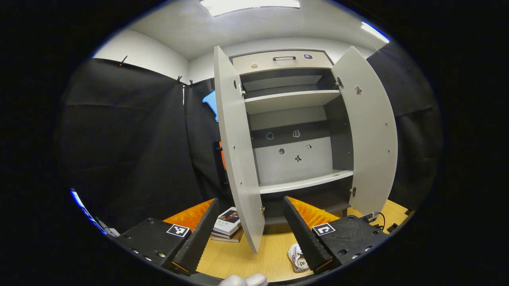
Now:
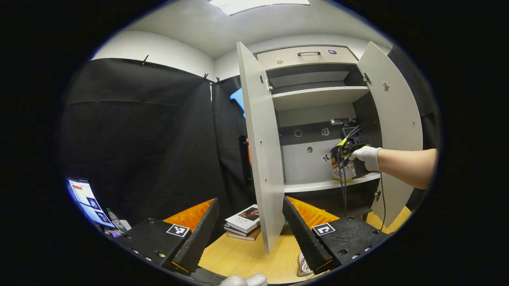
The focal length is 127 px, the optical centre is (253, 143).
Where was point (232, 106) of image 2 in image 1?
[204, 110]
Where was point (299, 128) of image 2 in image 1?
[270, 130]
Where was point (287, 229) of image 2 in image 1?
[269, 229]
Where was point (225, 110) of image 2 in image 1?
[197, 114]
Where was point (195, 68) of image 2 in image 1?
[169, 70]
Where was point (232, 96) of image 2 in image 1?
[204, 99]
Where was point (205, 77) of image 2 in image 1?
[178, 79]
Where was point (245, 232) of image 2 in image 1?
[228, 235]
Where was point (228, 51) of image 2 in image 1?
[204, 53]
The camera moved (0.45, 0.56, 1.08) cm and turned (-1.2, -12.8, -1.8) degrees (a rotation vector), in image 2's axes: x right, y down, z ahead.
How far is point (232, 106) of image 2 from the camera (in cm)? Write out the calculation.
Same point in image 1: (204, 110)
Lens distortion: too large to triangulate
Depth ≈ 106.5 cm
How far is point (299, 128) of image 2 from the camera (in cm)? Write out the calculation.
Same point in image 1: (270, 130)
Lens distortion: small
With the camera's turn undone = (270, 130) rotated by (1.2, 12.8, 1.8) degrees = (301, 127)
Parallax in x = 301 − 299 = 2 px, too small to triangulate
Depth ≈ 67.7 cm
